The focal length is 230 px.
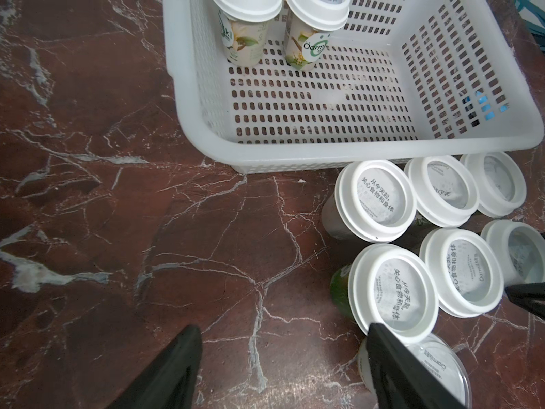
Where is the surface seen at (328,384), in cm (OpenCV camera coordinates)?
(5.2, 15.7, 21.2)

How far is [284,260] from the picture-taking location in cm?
23.6

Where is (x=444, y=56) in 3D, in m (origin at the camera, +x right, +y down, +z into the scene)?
(0.230, -0.186, 0.294)

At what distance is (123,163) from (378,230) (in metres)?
0.24

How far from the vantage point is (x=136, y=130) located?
243mm

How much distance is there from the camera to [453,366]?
0.595 ft

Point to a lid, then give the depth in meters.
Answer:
(394, 291), 0.178 meters

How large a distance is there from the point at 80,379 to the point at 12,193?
6.10 inches

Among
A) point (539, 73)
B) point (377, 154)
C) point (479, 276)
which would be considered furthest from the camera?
point (539, 73)

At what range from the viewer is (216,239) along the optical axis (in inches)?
9.00

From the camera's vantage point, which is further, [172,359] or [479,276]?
[479,276]

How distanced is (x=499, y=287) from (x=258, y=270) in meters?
0.21

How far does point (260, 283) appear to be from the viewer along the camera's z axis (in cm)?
22.5

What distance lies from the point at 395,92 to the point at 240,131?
0.24 metres

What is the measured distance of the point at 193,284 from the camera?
0.701 feet

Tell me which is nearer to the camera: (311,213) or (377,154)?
(377,154)

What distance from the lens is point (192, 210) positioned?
0.23m

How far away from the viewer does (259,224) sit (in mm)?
242
